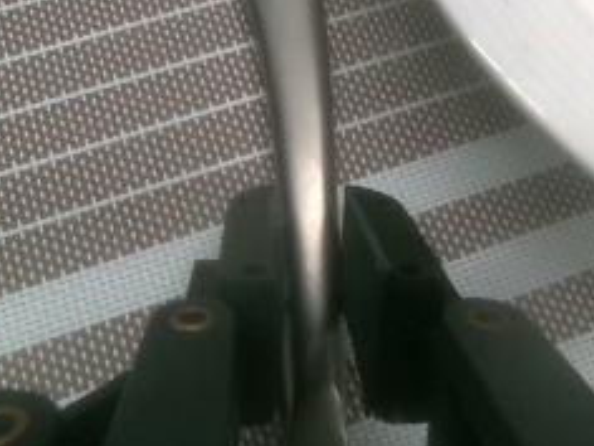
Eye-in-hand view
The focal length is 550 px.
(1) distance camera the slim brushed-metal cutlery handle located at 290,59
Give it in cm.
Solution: Roughly 10.5 cm from the viewpoint.
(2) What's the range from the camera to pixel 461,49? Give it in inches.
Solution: About 5.0 in.
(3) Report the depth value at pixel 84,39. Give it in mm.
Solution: I'd estimate 117 mm.
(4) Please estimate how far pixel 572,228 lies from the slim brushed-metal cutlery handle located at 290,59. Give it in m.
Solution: 0.069 m or so.
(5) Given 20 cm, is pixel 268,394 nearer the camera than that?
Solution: Yes.
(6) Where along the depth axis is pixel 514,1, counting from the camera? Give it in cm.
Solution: 9.6 cm, roughly.
